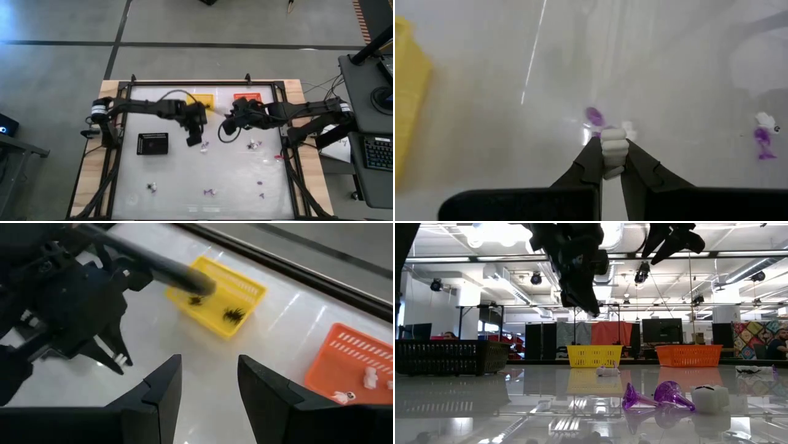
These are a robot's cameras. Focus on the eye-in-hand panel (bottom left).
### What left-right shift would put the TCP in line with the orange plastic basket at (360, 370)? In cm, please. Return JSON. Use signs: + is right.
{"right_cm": 25}

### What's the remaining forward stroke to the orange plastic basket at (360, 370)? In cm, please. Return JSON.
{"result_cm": 18}

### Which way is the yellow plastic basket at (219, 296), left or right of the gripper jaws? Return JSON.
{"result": "right"}

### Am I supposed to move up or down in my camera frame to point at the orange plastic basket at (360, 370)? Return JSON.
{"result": "down"}

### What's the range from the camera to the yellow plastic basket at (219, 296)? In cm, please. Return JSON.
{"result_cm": 41}

